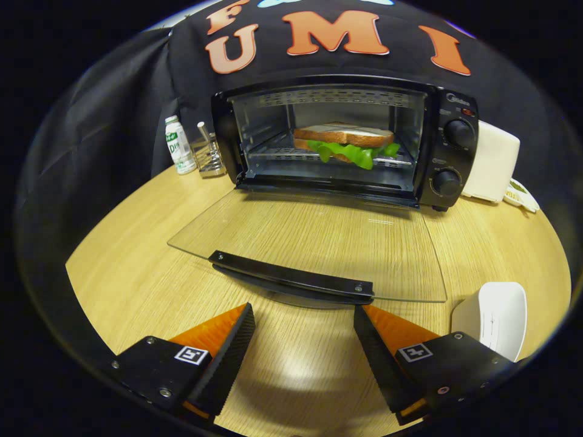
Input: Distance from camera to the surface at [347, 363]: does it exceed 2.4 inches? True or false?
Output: true
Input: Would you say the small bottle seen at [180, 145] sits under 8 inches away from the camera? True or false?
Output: false
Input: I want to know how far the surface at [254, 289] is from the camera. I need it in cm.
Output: 17.7 centimeters
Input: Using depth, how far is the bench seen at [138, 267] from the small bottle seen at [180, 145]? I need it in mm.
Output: 324 millimeters
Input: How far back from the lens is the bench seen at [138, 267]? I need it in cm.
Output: 23.0 centimeters
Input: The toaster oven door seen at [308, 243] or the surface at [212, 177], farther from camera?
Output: the surface at [212, 177]
